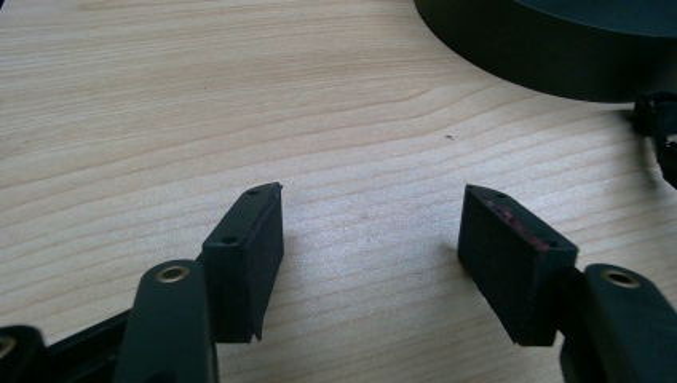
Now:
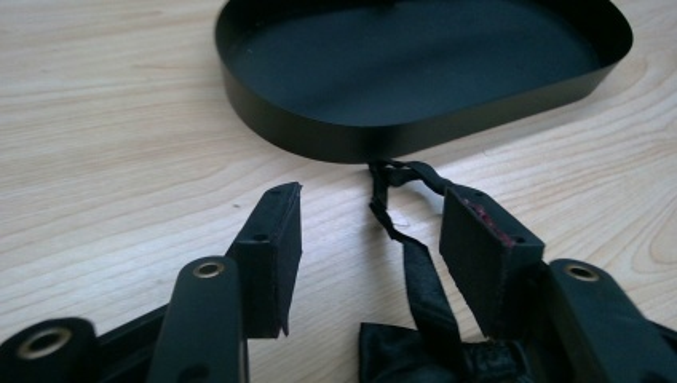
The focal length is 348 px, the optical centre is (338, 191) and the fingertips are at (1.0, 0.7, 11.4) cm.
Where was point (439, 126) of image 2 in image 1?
out of view
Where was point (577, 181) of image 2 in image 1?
out of view
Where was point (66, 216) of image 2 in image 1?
[250, 127]
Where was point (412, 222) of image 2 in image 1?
out of view
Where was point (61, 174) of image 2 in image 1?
[242, 82]
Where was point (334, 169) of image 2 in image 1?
[571, 106]
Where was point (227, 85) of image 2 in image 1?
out of view
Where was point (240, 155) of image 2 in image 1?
[445, 79]
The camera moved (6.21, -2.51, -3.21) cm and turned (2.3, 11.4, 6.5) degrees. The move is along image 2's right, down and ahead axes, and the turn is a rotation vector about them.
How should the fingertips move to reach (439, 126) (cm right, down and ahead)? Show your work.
In image 1: out of view, so can't triangulate
Depth ≈ 18.7 cm
Right of the camera = (x − centre x) × depth ÷ focal length = (439 − 338) × 18.7 ÷ 348 = 5.4 cm
Down from the camera = (y − centre y) × depth ÷ focal length = (126 − 191) × 18.7 ÷ 348 = -3.5 cm
Offset = (right, down, depth) − fingertips = (5.4, -3.5, 18.7) − (1.0, 0.7, 11.4) = (4.4, -4.2, 7.3) cm
Between the fingers? no
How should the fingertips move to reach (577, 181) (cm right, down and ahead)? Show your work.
In image 1: out of view, so can't triangulate
Depth ≈ 20.1 cm
Right of the camera = (x − centre x) × depth ÷ focal length = (577 − 338) × 20.1 ÷ 348 = 13.8 cm
Down from the camera = (y − centre y) × depth ÷ focal length = (181 − 191) × 20.1 ÷ 348 = -0.6 cm
Offset = (right, down, depth) − fingertips = (13.8, -0.6, 20.1) − (1.0, 0.7, 11.4) = (12.8, -1.3, 8.7) cm
Between the fingers? no
